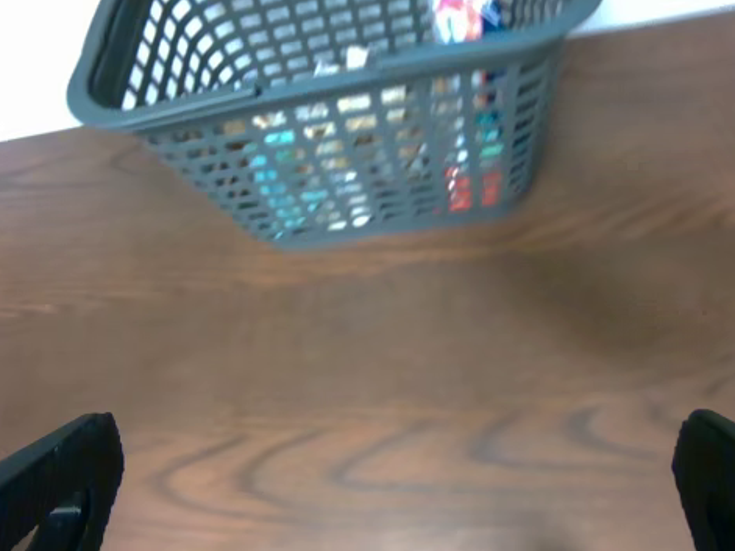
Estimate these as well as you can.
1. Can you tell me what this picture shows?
A grey plastic basket with some colourful items inside sits on a brown wood-grain surface, with two dark gripper fingers at the lower corners.
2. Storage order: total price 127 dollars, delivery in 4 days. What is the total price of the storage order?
127 dollars
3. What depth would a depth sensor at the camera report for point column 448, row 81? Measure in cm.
about 39.4 centimeters
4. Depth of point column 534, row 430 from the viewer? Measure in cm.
about 47.7 centimeters
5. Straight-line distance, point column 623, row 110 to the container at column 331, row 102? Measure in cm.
about 43.2 centimeters
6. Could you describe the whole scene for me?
A grey, slotted plastic basket stands at the top of the view on a brown wood-grain surface, and bits of red, teal, white and other colours show through its holes. Most of the surface in front of it is bare, and a white area is visible behind it. Two black gripper fingers poke in from the lower left and lower right.
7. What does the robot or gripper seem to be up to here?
Possibly reaching toward a basket
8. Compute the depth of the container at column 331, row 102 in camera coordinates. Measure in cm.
about 40.0 centimeters
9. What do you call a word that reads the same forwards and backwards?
A palindrome
